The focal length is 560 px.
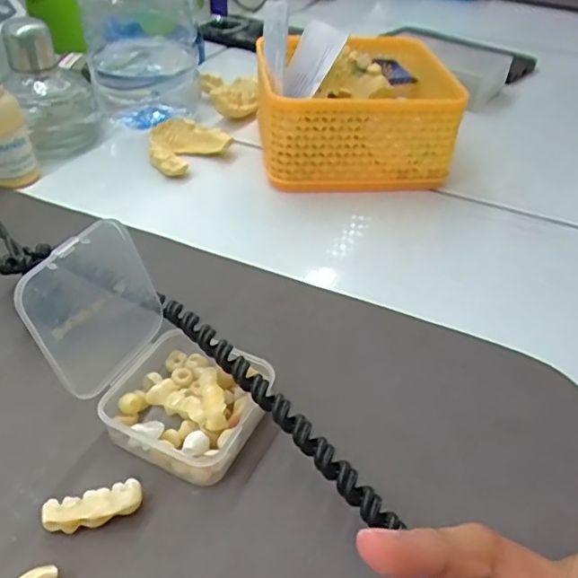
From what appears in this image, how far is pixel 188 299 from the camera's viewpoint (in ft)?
0.953

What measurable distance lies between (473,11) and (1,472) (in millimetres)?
801

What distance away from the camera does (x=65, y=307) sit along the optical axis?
257mm

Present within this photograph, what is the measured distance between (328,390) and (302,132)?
0.588 feet

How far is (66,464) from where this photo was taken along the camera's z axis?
0.212m

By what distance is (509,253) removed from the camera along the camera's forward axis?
0.365 meters

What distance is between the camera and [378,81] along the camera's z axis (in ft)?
1.286

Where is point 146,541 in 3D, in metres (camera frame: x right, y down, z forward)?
(-0.049, 0.087, 0.192)

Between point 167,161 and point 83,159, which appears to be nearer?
point 167,161

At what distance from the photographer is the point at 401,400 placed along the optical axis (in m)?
0.244

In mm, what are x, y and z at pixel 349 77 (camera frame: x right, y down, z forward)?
(45, -156, 413)

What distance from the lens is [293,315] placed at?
0.283 m

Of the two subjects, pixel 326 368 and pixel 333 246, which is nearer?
pixel 326 368

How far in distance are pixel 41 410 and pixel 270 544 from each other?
0.354 ft

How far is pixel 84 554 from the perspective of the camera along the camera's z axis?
18.7 centimetres

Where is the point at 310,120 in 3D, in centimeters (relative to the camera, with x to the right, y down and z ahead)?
(1.3, -10.5, 34.8)

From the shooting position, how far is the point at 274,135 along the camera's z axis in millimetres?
358

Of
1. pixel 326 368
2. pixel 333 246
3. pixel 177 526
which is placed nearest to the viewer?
pixel 177 526

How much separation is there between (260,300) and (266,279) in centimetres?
1.8

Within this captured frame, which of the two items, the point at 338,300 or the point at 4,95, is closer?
the point at 338,300

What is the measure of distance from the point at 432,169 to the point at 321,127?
8.4 centimetres

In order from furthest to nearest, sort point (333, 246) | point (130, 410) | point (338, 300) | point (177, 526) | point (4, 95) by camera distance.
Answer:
point (333, 246), point (4, 95), point (338, 300), point (130, 410), point (177, 526)

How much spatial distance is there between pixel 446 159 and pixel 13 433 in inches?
11.81
